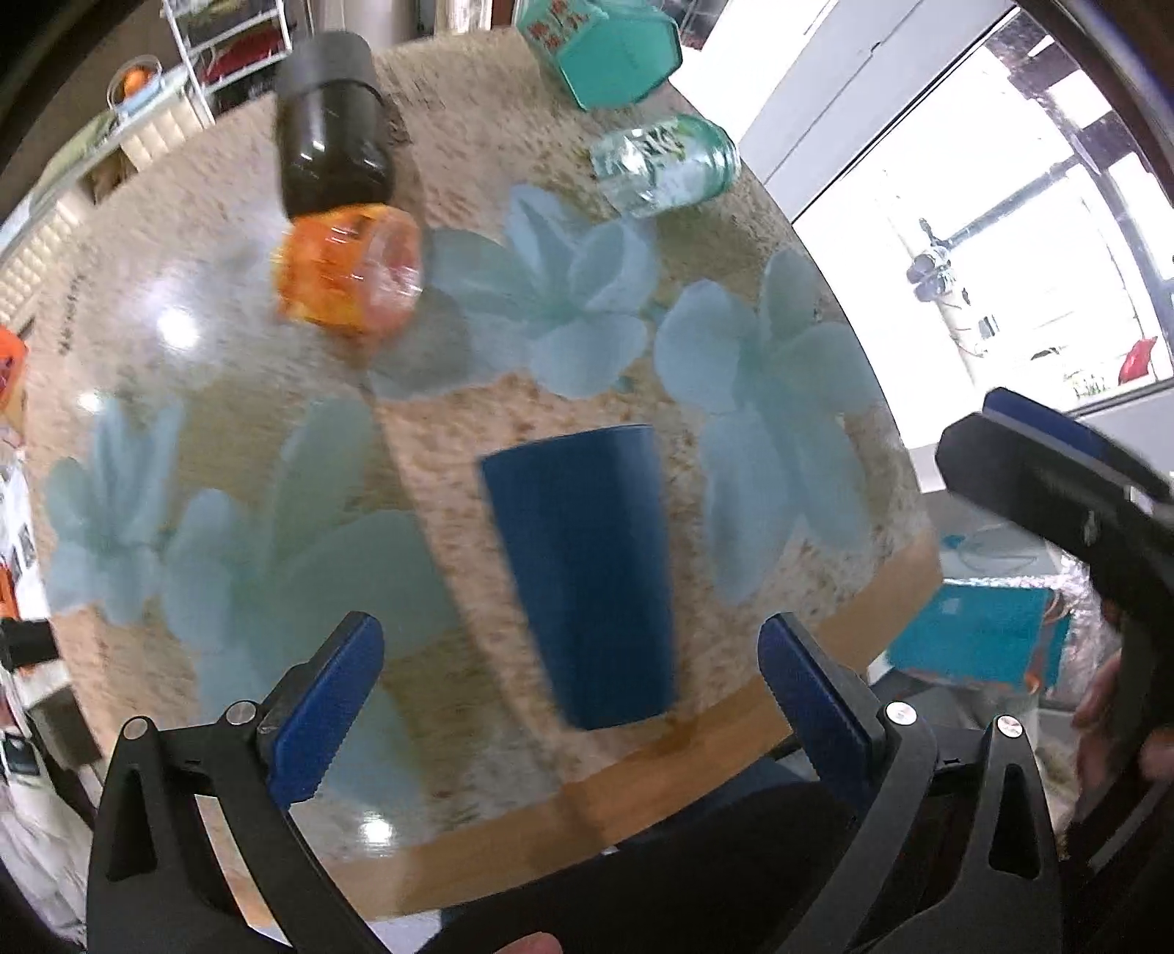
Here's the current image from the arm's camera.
Query: To push the black bottle at 340,173 toward the blue cup, which side of the black bottle at 340,173 does my hand go on, left or right, from the camera's view?
Result: left
Query: To wedge a folded napkin into the gap between the black bottle at 340,173 and the blue cup, which side of the blue cup should it go against, from the camera's view: left or right?
Result: left
Query: If the items were listed from top to bottom as they appear in the image, would the blue cup come before the black bottle at 340,173?
Result: no
